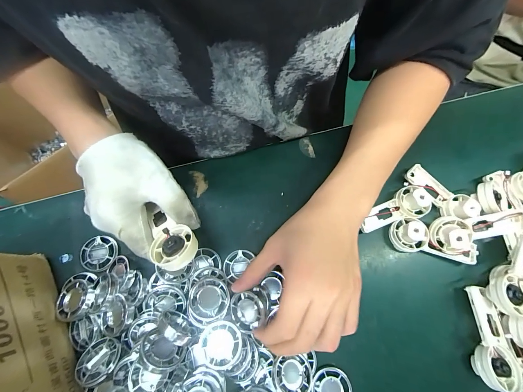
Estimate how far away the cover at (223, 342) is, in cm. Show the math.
Edges: (221, 320), (221, 370)
Actual size ≈ 4.7 cm
Size in pixels = 370 - 320 = 50 px
Focal length ≈ 250 px
Distance = focal length · actual size / size in pixels = 250 · 4.7 / 50 = 23.5 cm
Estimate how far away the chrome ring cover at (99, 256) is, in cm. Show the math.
Edges: (79, 253), (118, 253)
Actual size ≈ 4.4 cm
Size in pixels = 118 - 79 = 39 px
Distance = focal length · actual size / size in pixels = 250 · 4.4 / 39 = 28.2 cm
